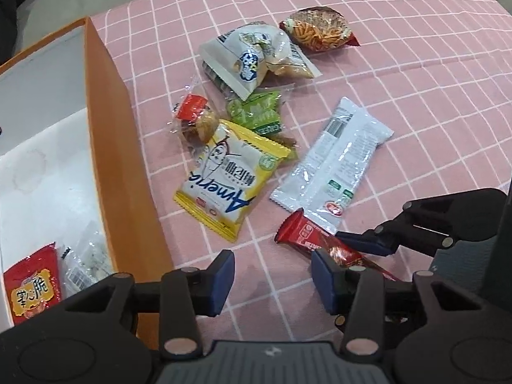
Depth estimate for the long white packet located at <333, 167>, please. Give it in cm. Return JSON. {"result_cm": 27.4}
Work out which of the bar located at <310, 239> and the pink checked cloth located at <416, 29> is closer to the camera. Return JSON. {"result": "bar"}
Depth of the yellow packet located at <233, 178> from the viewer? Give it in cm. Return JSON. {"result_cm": 25.2}
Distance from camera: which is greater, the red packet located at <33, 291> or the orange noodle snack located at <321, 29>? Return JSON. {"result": "orange noodle snack"}
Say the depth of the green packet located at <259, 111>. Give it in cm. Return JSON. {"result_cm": 26.4}
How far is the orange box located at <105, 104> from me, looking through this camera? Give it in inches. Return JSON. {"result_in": 8.2}
